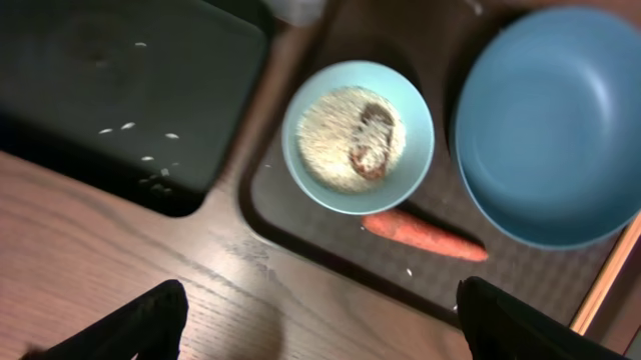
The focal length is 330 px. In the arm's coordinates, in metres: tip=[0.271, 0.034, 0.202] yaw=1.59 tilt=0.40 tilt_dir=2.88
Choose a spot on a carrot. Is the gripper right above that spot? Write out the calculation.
Carrot: at (393, 224)
Spot straight below the gripper: (295, 200)
Error right in the picture ≈ 0.085 m
Error up in the picture ≈ -0.018 m
Picture right, in the arm's axes = (cos(yaw), sin(yaw)) = (cos(1.59), sin(1.59)) = (-0.019, 1.000)
Picture up, in the arm's axes = (-sin(yaw), cos(yaw)) = (-1.000, -0.019)
Move = error right × picture right + error up × picture up = 0.085 × (-0.019, 1.000) + (-0.018) × (-1.000, -0.019) = (0.016, 0.085) m
New position = tip + move = (0.271, 0.034) + (0.016, 0.085) = (0.287, 0.119) m
Length of the move = √(0.016² + 0.085²) = 0.086 m
Lined up (within 0.02 m)? 0.086 ≥ 0.02, so no
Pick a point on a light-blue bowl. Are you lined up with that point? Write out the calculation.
Light-blue bowl: at (364, 74)
Spot straight below the gripper: (295, 200)
Error right in the picture ≈ 0.055 m
Error up in the picture ≈ 0.110 m
Picture right, in the arm's axes = (cos(yaw), sin(yaw)) = (cos(1.59), sin(1.59)) = (-0.019, 1.000)
Picture up, in the arm's axes = (-sin(yaw), cos(yaw)) = (-1.000, -0.019)
Move = error right × picture right + error up × picture up = 0.055 × (-0.019, 1.000) + 0.110 × (-1.000, -0.019) = (-0.111, 0.053) m
New position = tip + move = (0.271, 0.034) + (-0.111, 0.053) = (0.160, 0.087) m
Length of the move = √((-0.111)² + 0.053²) = 0.123 m
Lined up (within 0.02 m)? 0.123 ≥ 0.02, so no
